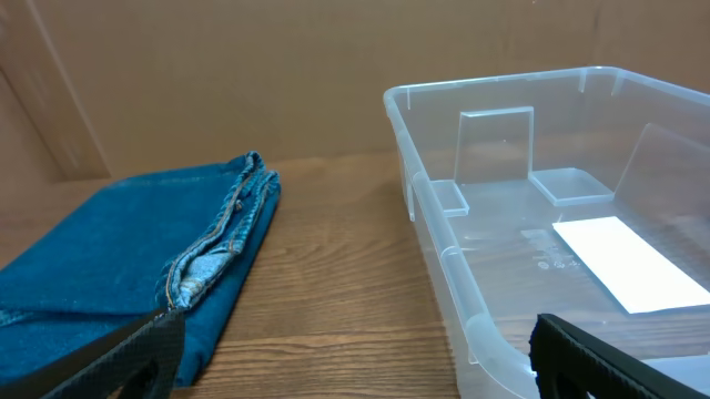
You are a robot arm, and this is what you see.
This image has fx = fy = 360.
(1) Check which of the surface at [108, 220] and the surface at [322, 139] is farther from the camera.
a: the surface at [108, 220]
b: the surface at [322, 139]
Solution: b
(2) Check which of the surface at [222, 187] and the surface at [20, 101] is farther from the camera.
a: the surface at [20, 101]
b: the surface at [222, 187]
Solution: a
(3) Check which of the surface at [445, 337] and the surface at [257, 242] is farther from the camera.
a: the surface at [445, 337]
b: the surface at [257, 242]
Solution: b
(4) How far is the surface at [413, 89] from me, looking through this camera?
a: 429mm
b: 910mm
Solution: a
